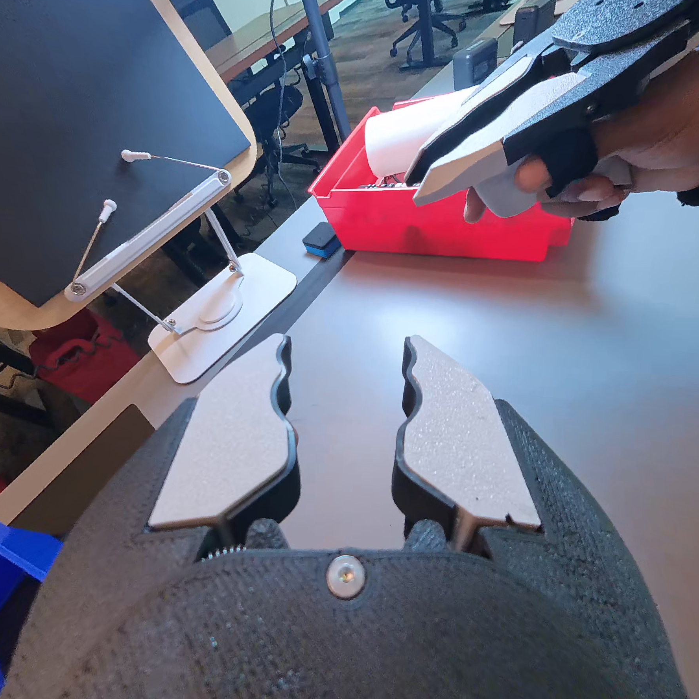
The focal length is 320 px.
Estimate how far from the lens the white roll located at (403, 137) is. (Unit: cm) Answer in JSON. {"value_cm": 42.0}
Estimate depth: the surface at (609, 263). (Unit: cm) Answer in JSON. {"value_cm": 33.7}
Give the range difference of the surface at (69, 514) relative to the surface at (102, 58). (Unit: cm) Answer in JSON. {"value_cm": 5.2}
Verify: the surface at (233, 456) has smaller depth from the camera than the surface at (294, 511). Answer in JSON. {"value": true}
am i right that the surface at (276, 119) is further from camera than the surface at (345, 180)
Answer in JSON. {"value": true}
